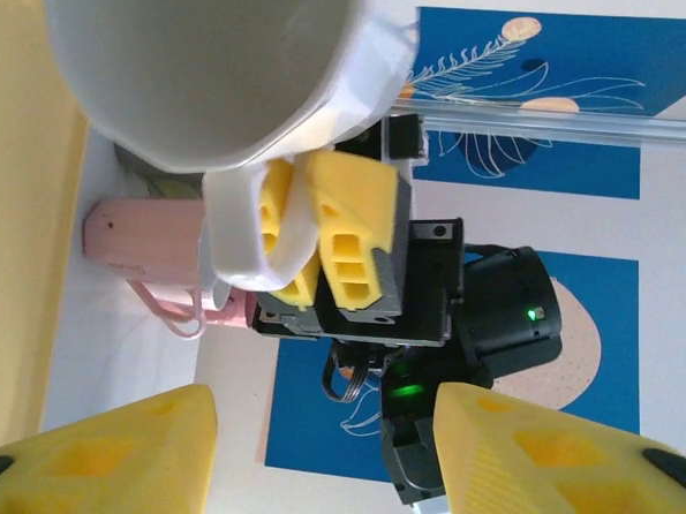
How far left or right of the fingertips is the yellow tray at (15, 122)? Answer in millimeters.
Left by 209 millimeters
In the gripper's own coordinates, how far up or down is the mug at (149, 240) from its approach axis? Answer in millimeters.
Down by 95 millimeters
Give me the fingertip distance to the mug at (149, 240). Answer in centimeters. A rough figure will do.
Approximately 32 centimeters
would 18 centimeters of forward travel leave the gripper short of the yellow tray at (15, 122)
Yep
